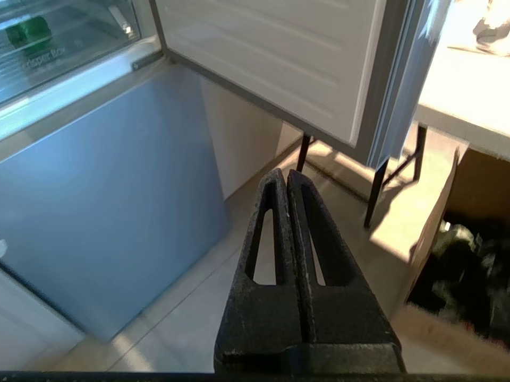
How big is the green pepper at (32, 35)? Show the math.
True span ≈ 7.3 cm
Endpoints: (12, 44), (49, 29)
Apparent span = √((49 - 12)² + (44 - 29)²) = 40 px
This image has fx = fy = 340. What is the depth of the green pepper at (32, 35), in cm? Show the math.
Distance = focal length · true span / apparent span = 340 · 7.3 / 40 = 62.0 cm
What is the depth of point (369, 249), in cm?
133.7
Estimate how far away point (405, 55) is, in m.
0.396
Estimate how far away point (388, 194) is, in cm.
150.3
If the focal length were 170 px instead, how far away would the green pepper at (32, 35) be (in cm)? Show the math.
Distance = focal length · true span / apparent span = 170 · 7.3 / 40 = 31.0 cm
